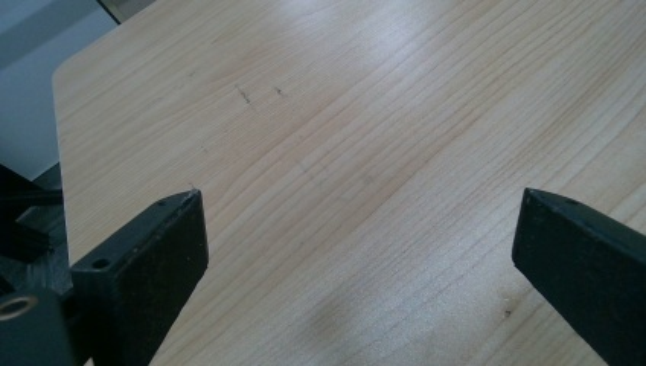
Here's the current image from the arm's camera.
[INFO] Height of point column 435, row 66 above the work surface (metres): 0.000
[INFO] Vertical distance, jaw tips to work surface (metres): 0.048
